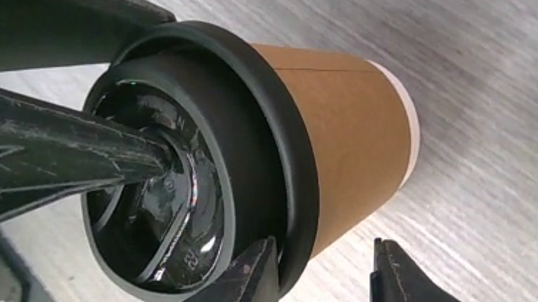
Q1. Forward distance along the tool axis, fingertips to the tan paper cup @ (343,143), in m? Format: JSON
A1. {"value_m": 0.030}

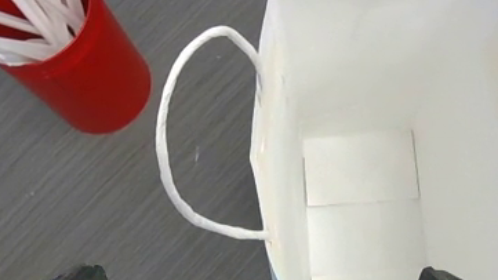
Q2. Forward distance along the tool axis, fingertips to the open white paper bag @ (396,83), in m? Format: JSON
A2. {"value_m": 0.254}

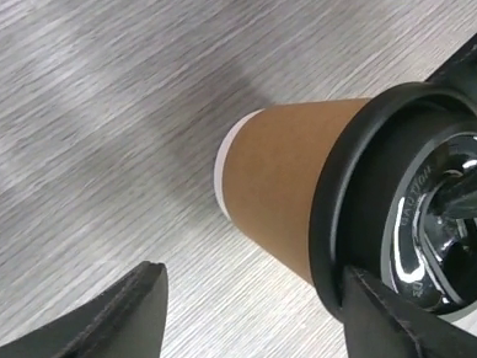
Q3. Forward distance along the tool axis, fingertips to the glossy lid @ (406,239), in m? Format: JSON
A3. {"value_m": 0.006}

